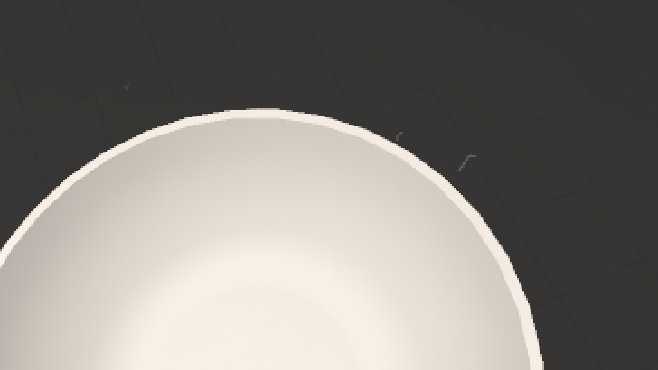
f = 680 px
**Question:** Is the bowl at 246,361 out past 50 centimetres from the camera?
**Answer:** No.

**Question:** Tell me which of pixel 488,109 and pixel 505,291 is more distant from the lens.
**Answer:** That's pixel 488,109.

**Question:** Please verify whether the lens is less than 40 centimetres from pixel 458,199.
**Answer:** Yes.

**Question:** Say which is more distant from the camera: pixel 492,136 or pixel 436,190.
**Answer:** I think pixel 492,136.

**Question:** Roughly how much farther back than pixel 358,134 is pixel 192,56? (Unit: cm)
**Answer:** By about 6.8 centimetres.

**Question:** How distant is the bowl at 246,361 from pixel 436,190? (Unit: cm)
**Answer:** It's about 7.9 centimetres.

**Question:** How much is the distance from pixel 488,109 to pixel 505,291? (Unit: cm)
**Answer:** About 8.6 centimetres.

